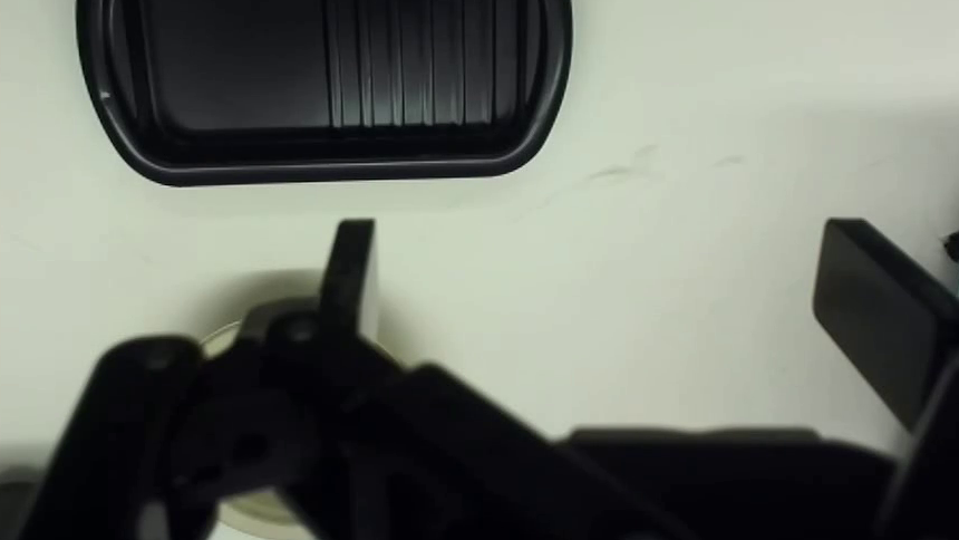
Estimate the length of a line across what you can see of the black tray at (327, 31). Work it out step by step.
Real size ≈ 25.5 cm
Edges: (79, 42), (570, 30)
Size in the image = √((570 − 79)² + (42 − 30)²) = 491 px
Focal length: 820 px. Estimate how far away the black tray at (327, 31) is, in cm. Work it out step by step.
Distance = focal length × real size / size in the image = 820 × 25.5 / 491 = 42.6 cm
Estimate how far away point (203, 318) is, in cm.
50.6
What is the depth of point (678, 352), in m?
0.52
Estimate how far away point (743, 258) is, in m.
0.50
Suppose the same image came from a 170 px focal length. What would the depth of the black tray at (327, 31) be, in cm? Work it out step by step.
Distance = focal length × real size / size in the image = 170 × 25.5 / 491 = 8.8 cm
